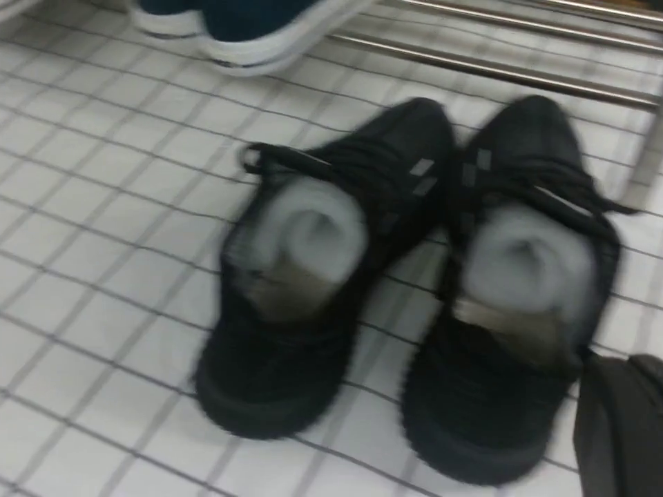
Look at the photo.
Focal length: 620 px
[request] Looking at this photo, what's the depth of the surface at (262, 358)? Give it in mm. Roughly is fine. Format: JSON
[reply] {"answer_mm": 296}
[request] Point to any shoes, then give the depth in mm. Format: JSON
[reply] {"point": [276, 373], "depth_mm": 303}
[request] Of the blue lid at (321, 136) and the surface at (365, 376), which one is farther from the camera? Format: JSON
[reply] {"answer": null}
